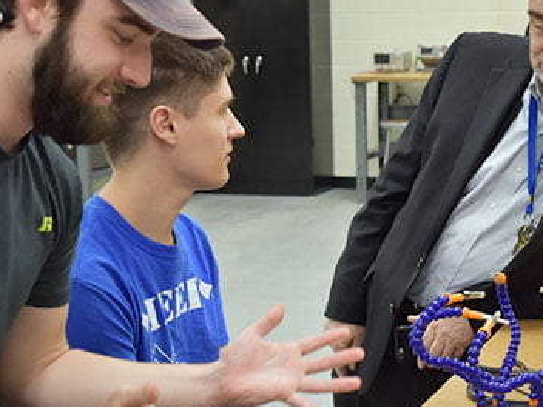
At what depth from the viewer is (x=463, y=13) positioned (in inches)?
301

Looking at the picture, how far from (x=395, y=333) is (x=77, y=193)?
951mm

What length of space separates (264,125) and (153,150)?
613 centimetres

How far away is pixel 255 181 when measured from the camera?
8204 mm

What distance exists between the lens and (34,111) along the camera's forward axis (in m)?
1.51

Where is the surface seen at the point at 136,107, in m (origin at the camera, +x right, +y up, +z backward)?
(-0.23, 0.17, -2.05)

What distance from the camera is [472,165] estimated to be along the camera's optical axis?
2409mm

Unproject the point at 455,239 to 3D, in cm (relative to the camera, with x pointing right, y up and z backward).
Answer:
(38, -7, -239)

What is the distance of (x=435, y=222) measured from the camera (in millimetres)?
2403

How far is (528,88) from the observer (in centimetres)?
241

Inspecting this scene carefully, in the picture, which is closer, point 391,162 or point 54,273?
point 54,273

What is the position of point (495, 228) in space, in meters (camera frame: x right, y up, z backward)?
(0.46, -0.05, -2.37)

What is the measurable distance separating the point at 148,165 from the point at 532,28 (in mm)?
845

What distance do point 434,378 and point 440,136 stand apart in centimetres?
51

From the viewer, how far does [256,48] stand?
801cm

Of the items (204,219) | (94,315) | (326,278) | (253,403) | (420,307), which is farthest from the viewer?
(204,219)

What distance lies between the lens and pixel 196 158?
206 centimetres

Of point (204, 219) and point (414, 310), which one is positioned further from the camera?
point (204, 219)

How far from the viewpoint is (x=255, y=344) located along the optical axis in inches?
57.5

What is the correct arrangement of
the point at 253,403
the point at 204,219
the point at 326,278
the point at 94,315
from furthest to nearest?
1. the point at 204,219
2. the point at 326,278
3. the point at 94,315
4. the point at 253,403

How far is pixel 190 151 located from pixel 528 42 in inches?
33.3

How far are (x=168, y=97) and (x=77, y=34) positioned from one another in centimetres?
53

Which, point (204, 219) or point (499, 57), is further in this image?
point (204, 219)
